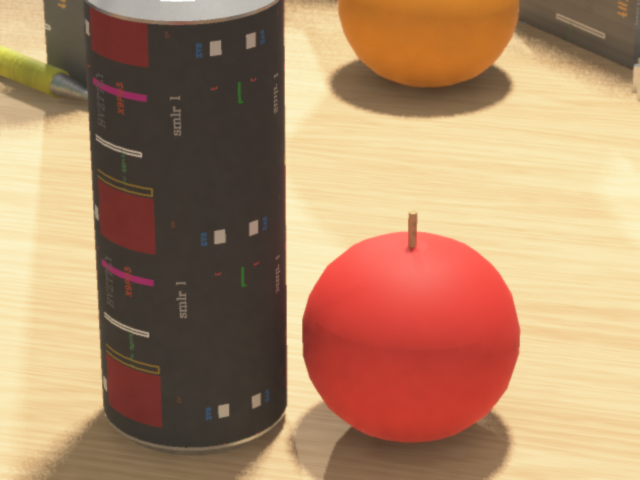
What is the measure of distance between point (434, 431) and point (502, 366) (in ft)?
0.085

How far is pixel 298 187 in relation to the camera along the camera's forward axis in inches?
30.47

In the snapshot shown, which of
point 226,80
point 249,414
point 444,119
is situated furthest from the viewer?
point 444,119

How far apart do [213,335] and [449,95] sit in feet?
0.950

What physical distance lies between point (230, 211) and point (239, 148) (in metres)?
0.018

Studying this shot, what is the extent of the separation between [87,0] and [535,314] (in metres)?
0.197

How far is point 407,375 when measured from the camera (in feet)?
1.911

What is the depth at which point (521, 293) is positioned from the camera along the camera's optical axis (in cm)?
69.8

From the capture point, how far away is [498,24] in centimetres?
83.4

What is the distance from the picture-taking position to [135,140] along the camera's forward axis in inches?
22.27

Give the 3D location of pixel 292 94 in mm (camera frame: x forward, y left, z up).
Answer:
(855, 11, 57)

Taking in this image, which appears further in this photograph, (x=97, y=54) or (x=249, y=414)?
(x=249, y=414)

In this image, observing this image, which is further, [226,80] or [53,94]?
[53,94]

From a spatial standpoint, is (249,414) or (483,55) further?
(483,55)

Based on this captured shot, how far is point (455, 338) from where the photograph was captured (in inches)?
22.96

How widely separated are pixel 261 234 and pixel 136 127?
0.047 metres

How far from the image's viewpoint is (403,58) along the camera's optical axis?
833 millimetres

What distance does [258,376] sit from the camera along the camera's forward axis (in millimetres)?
601

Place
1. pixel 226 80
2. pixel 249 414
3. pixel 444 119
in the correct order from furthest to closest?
pixel 444 119, pixel 249 414, pixel 226 80

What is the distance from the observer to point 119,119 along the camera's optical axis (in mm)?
566

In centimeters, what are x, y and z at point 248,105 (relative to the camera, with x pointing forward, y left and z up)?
(56.5, 1.9, 3.5)

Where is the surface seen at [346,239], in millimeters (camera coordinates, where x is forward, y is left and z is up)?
(735, -9, 0)

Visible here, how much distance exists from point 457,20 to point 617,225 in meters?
0.121
